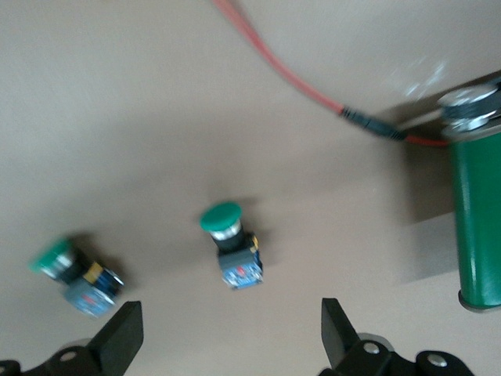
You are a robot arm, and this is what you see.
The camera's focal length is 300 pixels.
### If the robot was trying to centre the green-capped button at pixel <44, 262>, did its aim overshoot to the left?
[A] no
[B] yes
A

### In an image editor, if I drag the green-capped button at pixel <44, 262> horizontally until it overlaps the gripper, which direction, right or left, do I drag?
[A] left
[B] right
B

